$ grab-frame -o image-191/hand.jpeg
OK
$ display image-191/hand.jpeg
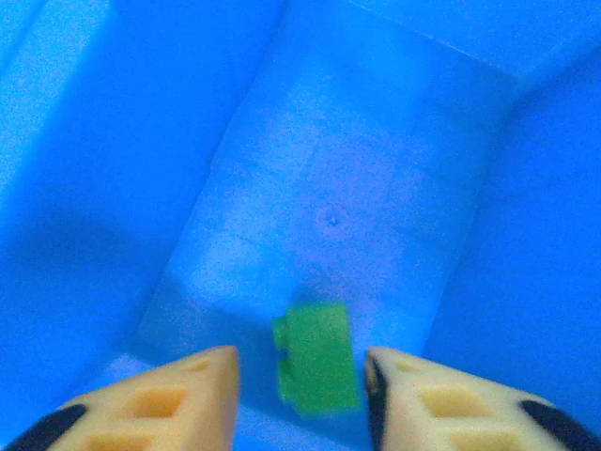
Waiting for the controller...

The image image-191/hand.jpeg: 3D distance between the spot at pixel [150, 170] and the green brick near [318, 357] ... 0.081 metres
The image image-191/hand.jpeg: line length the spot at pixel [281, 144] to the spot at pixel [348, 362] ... 0.103 metres
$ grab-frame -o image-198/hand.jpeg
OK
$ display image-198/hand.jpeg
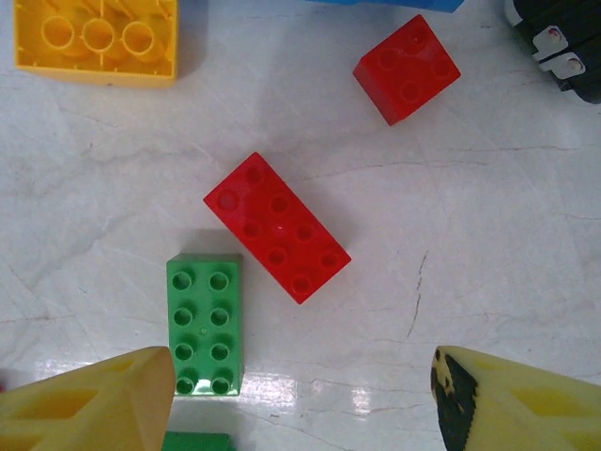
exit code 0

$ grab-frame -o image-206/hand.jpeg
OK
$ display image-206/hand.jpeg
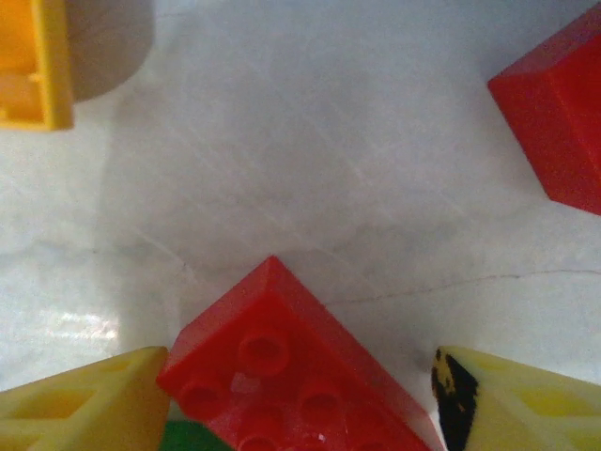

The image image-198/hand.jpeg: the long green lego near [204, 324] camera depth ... 0.164 metres
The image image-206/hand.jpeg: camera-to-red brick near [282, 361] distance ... 0.067 metres
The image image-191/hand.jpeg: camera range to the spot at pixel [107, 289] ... 0.113 metres
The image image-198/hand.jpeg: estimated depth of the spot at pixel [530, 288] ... 0.187 metres
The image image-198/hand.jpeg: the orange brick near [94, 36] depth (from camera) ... 0.149 metres
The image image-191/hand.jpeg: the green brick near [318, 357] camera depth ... 0.126 metres
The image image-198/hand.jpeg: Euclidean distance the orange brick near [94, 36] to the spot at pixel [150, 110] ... 0.035 metres
